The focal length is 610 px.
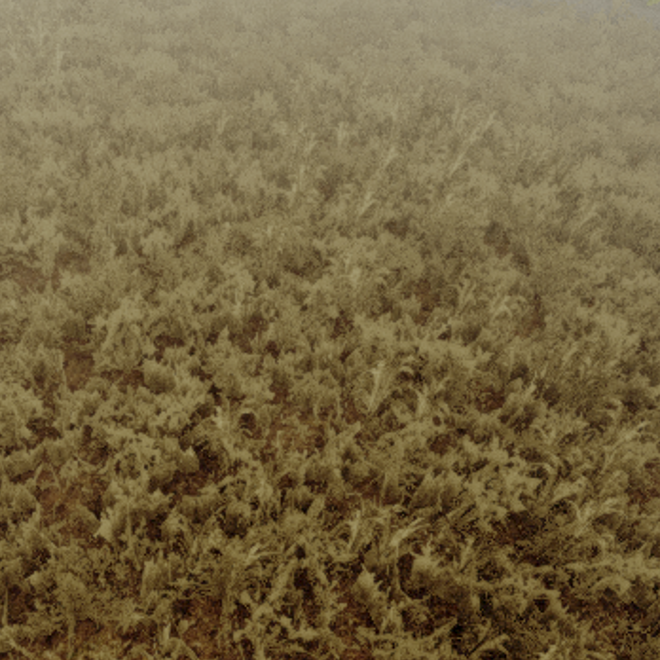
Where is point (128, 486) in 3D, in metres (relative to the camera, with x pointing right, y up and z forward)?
(-1.41, -1.08, 4.08)

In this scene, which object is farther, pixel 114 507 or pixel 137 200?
pixel 137 200

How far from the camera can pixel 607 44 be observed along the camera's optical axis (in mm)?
12469

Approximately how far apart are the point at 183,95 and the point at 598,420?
6707mm

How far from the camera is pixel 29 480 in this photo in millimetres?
4089

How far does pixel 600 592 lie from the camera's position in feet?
14.9

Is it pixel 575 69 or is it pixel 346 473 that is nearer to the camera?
pixel 346 473

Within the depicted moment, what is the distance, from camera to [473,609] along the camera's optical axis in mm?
4076

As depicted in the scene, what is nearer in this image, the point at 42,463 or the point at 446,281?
the point at 42,463

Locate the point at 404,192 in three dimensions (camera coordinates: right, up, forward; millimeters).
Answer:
(932, 1784, 8014)

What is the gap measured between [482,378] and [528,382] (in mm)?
668

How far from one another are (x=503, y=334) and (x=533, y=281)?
1123mm

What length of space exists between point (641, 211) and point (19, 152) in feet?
24.1

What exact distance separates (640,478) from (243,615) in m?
3.36

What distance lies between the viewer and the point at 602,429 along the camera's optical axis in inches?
225

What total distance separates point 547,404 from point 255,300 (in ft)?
9.17

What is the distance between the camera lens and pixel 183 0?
11.1 m

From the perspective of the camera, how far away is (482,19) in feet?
45.5

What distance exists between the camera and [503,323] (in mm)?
6138

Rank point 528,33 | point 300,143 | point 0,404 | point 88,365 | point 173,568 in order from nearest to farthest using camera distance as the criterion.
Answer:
point 173,568 < point 0,404 < point 88,365 < point 300,143 < point 528,33

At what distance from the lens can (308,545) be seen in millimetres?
4042

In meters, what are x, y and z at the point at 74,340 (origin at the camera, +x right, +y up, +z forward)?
(-2.34, -0.10, 5.34)

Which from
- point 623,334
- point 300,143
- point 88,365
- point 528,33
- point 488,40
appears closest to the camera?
point 88,365
